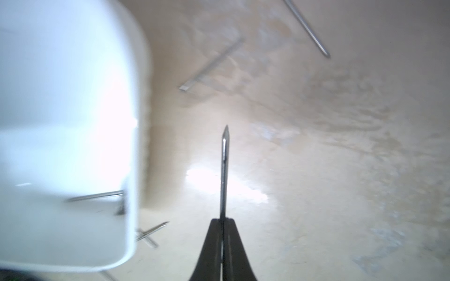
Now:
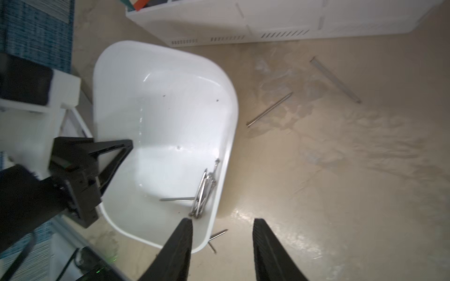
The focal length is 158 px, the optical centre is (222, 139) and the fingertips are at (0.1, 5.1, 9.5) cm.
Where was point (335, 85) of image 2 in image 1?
[300, 28]
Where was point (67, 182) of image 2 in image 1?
out of view
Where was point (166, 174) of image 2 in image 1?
[60, 164]
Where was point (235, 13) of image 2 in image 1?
out of view
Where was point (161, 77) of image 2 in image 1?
out of view
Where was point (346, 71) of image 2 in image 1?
[316, 5]
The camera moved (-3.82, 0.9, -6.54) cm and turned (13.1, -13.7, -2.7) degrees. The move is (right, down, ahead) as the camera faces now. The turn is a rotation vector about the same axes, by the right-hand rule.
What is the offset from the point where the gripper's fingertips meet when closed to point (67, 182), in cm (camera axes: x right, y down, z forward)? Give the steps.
In image 1: out of view, so can't triangulate
Depth by eye ≈ 13.9 cm
Right of the camera ≈ -13.7 cm
Down from the camera ≈ 3.6 cm
From the fingertips = (right, down, depth) - fingertips = (-13.7, 3.6, 13.9) - (0.1, 5.1, 9.5) = (-13.8, -1.5, 4.4) cm
Between the fingers? no
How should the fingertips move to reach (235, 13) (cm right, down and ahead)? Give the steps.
In image 1: out of view, so can't triangulate
Depth by eye ≈ 17.7 cm
Right of the camera ≈ 1.5 cm
Down from the camera ≈ -13.2 cm
From the fingertips = (right, down, depth) - fingertips = (1.5, -13.2, 17.7) - (0.1, 5.1, 9.5) = (1.4, -18.3, 8.2) cm
Between the fingers? no
